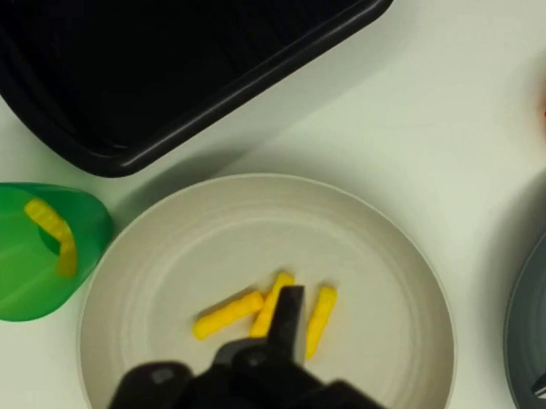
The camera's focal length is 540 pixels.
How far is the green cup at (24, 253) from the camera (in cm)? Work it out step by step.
True size ≈ 7.9 cm
Endpoints: (24, 182), (24, 321)
Size in pixels = 321 - 182 = 139 px
Distance = focal length · true size / size in pixels = 540 · 7.9 / 139 = 30.7 cm
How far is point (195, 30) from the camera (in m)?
0.338
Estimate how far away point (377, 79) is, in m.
0.351
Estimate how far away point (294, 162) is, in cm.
36.3
